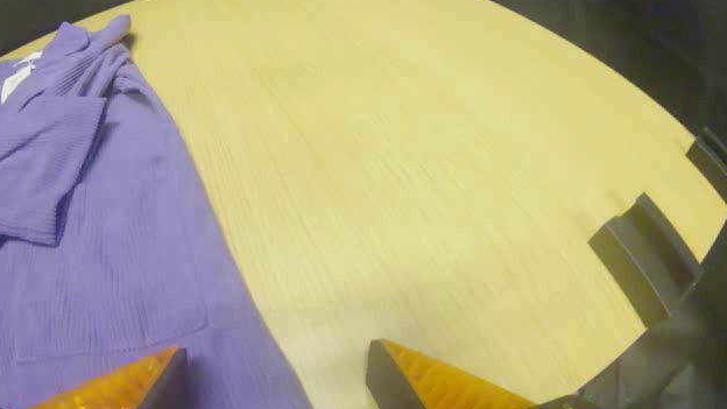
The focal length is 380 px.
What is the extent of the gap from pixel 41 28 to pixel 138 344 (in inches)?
27.43

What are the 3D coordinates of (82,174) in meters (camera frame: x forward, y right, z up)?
(0.197, -0.185, 0.022)

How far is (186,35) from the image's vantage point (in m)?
0.347

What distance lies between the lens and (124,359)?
12.9cm

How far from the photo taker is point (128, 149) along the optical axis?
0.706ft

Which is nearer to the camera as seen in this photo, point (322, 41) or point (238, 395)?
point (238, 395)

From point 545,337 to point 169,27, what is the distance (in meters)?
0.503

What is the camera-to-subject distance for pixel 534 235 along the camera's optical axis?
0.189 m

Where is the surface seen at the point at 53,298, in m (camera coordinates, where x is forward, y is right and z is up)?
(0.141, -0.158, -0.061)

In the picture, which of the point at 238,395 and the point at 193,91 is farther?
the point at 193,91

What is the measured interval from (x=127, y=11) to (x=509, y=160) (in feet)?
1.992

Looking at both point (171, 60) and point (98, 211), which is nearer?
point (98, 211)

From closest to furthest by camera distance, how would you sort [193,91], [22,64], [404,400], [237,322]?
[404,400]
[237,322]
[193,91]
[22,64]

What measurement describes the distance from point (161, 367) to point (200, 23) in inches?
16.61

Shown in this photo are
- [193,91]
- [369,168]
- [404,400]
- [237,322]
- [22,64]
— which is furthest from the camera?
[22,64]

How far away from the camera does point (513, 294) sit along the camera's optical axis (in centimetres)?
16.8

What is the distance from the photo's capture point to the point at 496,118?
25.0 cm

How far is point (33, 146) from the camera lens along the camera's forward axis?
0.184 m

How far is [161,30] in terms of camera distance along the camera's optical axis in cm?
36.4

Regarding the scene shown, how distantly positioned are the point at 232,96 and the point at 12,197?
186 mm

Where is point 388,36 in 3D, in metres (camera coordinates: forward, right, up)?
(0.326, 0.032, 0.179)

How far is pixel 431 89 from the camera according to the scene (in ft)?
0.883

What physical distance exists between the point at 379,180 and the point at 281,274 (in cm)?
8.1
